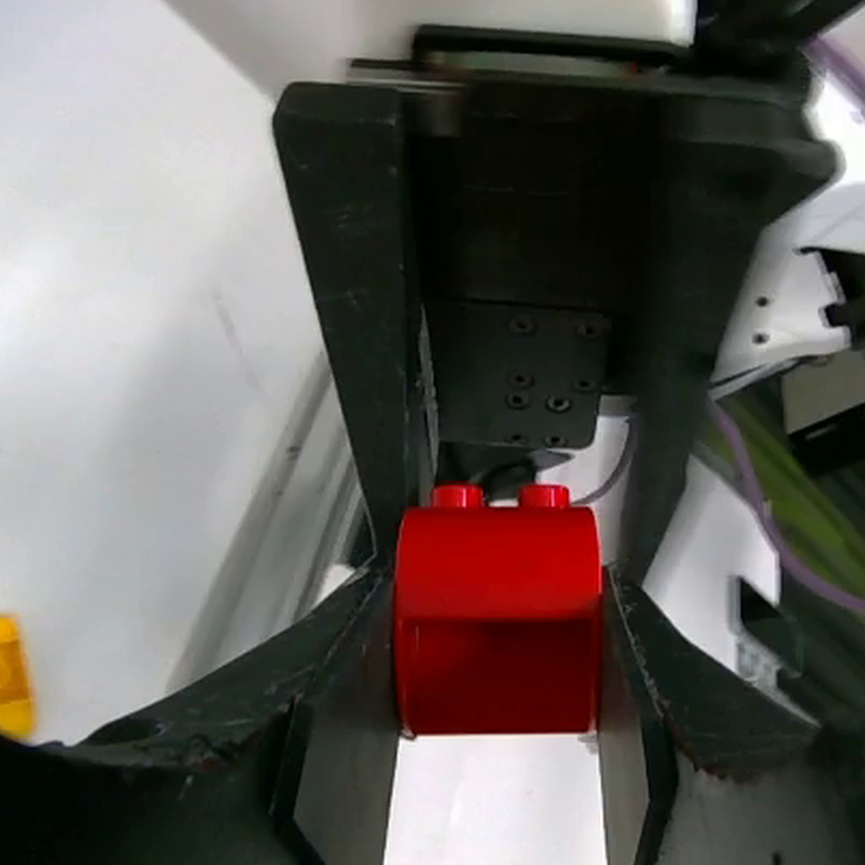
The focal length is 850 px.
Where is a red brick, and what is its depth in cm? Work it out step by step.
Position in the image: (499, 621)
Opposite edges: (497, 507), (497, 732)
Size in the image = 732 − 507 = 225 px
Physical size ≈ 3.7 cm
Distance from the camera = focal length × physical size / size in the image = 850 × 3.7 / 225 = 14.0 cm
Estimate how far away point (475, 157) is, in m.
0.15
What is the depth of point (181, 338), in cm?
55.1
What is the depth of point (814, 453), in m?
3.81
